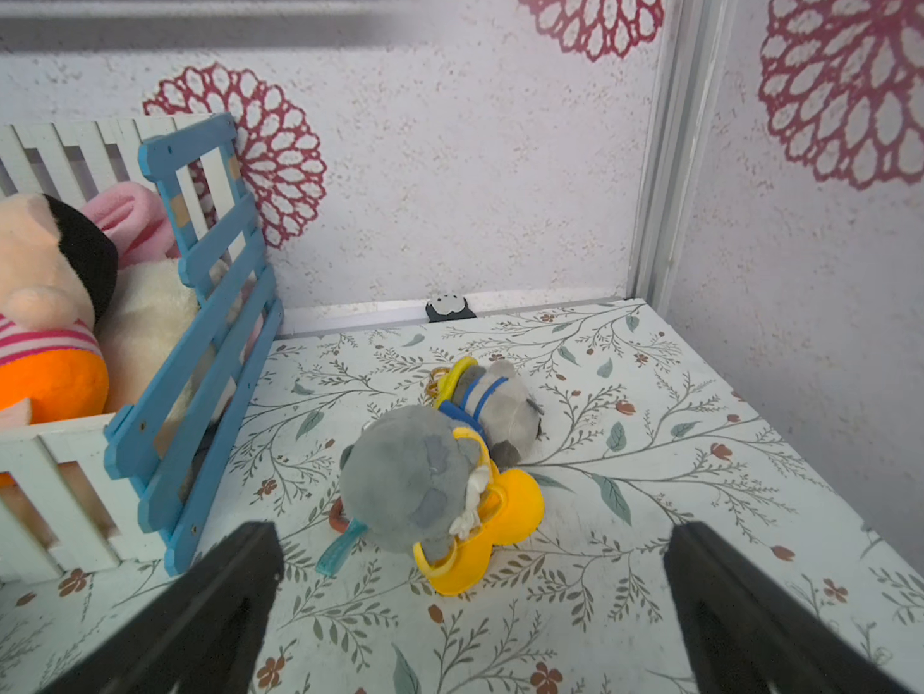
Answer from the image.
Prompt: With 200 millimetres more along my pointing direction, would I still be short of the grey plush keychain toy at (416, 480)?
Response: no

Prompt: Work out how far left or right the grey plush keychain toy at (416, 480) is from the claw. No need to be exact.
Response: 31 millimetres left

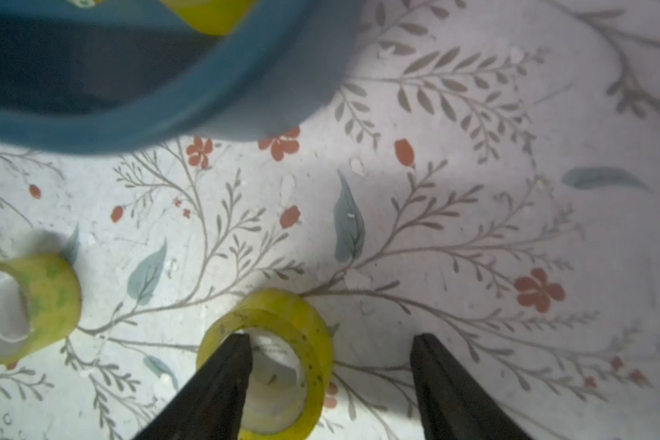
Prompt: Work out how far left or right the storage box at (200, 101) is from the claw. No need to be exact.
Response: 19 millimetres left

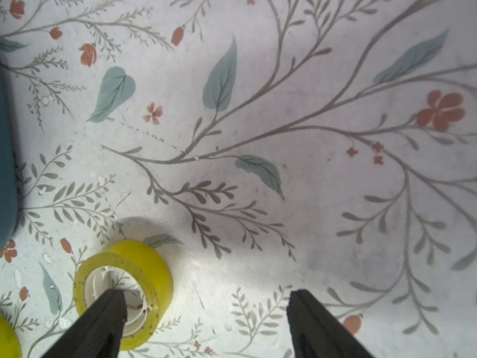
Prompt: Work out how far left or right the tape roll at (134, 256) is from the claw. No need to be exact.
Response: 37 millimetres left

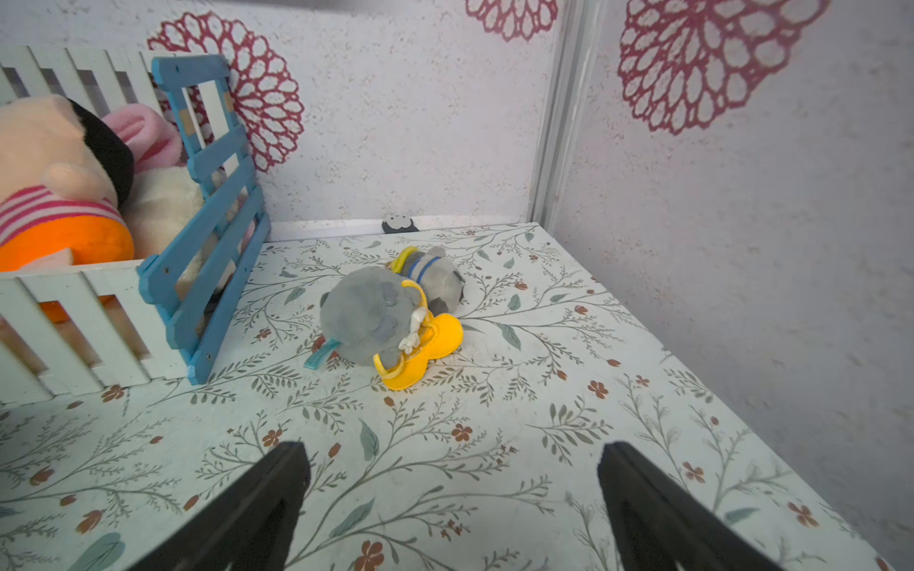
Prompt: Work out how far left or right the grey-and-yellow plush keychain at (391, 317) is from the claw. No need to be exact.
Response: 50 millimetres left

